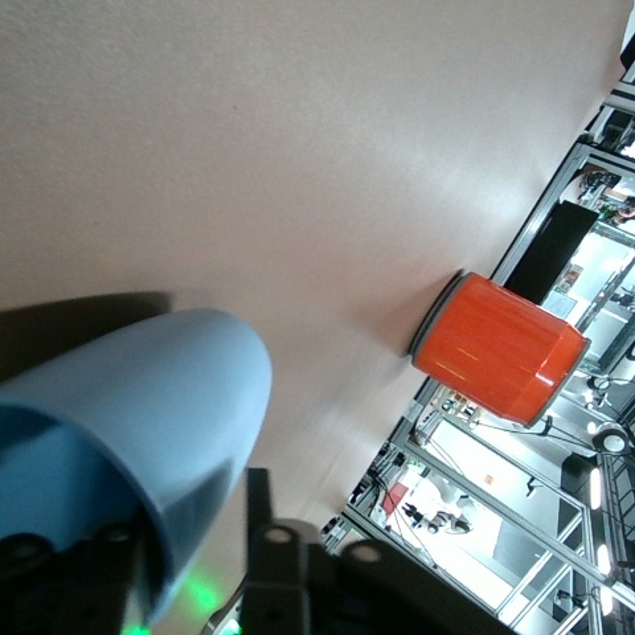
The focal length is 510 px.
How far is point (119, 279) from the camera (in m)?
0.18
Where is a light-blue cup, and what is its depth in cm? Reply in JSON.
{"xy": [143, 417], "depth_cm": 12.2}
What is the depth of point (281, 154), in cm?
21.5
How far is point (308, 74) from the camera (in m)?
0.20
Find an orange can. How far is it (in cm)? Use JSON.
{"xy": [484, 340], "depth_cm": 71.1}
